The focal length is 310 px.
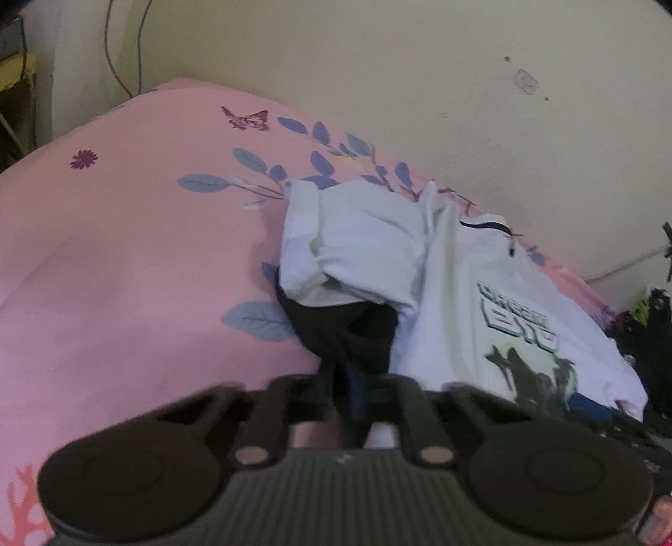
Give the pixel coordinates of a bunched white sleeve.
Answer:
(357, 248)

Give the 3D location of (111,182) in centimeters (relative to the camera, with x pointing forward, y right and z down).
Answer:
(17.5, -16.9, -7.9)

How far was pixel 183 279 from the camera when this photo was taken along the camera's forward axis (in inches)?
6.34

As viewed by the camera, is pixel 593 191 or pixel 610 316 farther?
pixel 610 316

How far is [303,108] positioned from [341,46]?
98 mm

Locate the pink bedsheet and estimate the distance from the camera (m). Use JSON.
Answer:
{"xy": [126, 253], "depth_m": 0.152}

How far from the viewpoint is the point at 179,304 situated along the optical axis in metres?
0.151

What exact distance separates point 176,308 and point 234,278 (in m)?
0.041

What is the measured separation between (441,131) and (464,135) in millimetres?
31

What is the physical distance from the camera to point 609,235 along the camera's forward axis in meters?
0.375

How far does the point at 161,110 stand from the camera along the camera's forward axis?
0.253 m

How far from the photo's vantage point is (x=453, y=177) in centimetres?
39.1

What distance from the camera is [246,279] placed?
18.1cm

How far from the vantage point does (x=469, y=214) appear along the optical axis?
399 mm

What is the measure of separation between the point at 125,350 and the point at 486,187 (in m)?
0.438

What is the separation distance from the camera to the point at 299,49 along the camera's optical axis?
0.979ft

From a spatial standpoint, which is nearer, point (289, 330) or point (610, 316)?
point (289, 330)

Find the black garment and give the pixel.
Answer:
(336, 331)

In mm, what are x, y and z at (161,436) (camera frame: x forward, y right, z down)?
(63, -45, 36)
